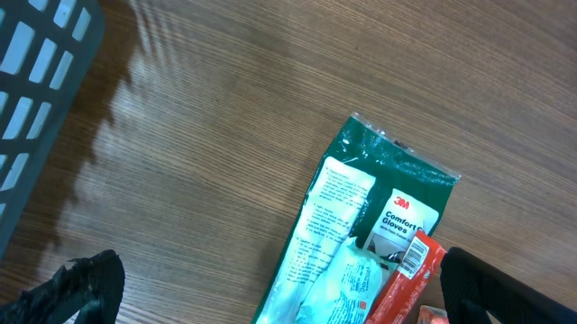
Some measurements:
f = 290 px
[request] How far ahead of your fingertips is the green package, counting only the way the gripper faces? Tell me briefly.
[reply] Around 16.0 cm forward.
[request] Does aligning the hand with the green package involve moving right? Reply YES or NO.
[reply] YES
